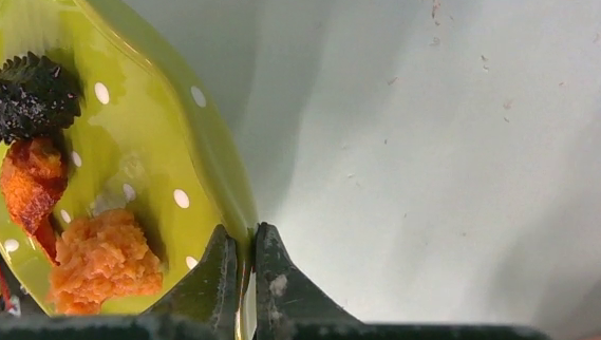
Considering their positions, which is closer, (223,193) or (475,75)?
(223,193)

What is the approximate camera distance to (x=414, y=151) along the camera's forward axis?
18.4cm

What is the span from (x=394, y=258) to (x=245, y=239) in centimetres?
10.2

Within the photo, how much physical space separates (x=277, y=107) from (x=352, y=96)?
0.114 feet

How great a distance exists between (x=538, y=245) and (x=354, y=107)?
0.281 ft

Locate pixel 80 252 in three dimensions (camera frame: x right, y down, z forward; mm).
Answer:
(-84, 32, 164)

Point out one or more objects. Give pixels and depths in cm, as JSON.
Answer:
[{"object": "glossy lime plate", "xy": [147, 126], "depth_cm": 15.0}]

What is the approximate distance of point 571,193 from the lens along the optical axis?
166mm

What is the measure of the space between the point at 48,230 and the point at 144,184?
65mm

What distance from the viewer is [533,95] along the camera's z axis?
0.525 feet

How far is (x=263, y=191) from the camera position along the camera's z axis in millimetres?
222

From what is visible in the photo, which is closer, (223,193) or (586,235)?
(223,193)

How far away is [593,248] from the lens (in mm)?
170

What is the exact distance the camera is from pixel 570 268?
0.176 m

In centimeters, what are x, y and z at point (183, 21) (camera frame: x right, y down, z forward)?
(-5.4, -6.8, 20.5)

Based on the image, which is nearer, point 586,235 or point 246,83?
point 586,235

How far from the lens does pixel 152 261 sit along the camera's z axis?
0.552 feet

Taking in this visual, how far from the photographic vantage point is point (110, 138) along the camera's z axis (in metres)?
0.163
